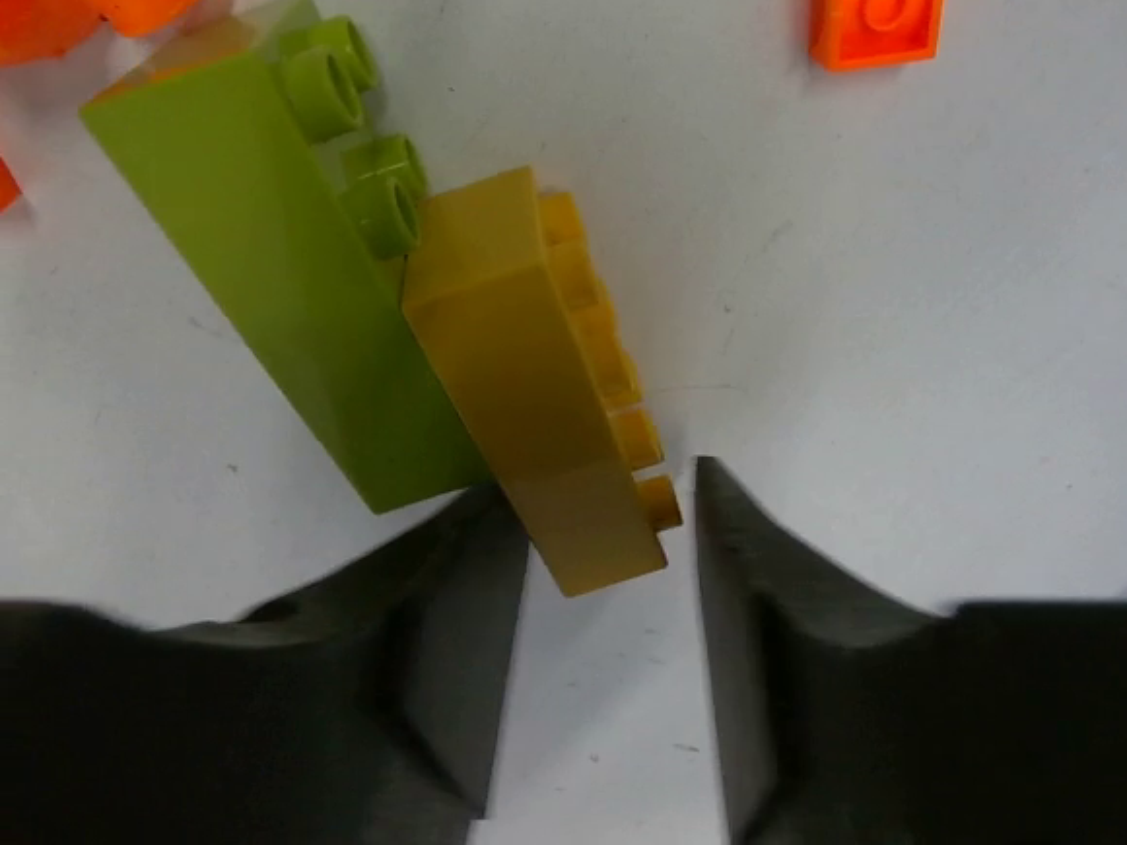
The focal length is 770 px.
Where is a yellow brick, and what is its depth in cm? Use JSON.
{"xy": [508, 309], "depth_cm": 9.5}
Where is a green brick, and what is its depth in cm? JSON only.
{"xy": [239, 135], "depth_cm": 7.8}
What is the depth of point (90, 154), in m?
0.11
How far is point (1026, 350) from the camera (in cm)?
15.5
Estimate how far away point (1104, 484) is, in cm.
18.7
